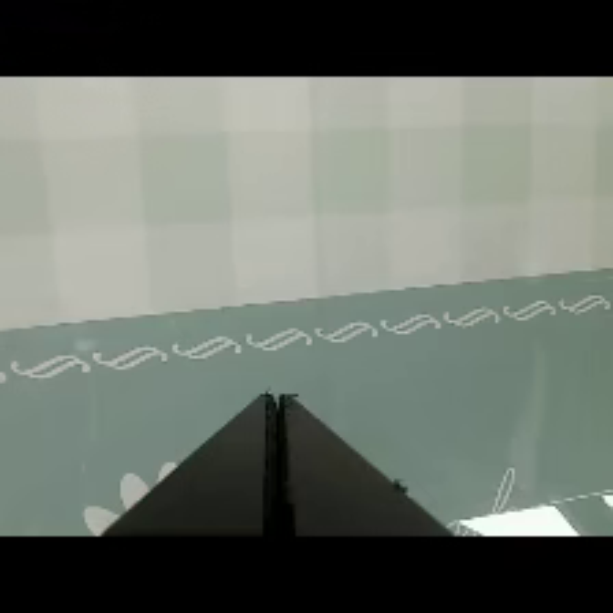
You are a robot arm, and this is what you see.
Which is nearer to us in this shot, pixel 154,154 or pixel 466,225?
Pixel 154,154, by the look of it.
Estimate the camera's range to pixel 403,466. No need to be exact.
The camera is 0.34m from pixel 403,466.
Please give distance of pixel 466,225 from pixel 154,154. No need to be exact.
It comes to 0.16m.
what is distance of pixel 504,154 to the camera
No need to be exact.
That's 0.33m.
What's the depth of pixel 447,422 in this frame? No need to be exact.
0.35m or so.
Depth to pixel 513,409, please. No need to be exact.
The camera is 0.36m from pixel 513,409.
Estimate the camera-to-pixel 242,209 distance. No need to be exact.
The depth is 0.30m.
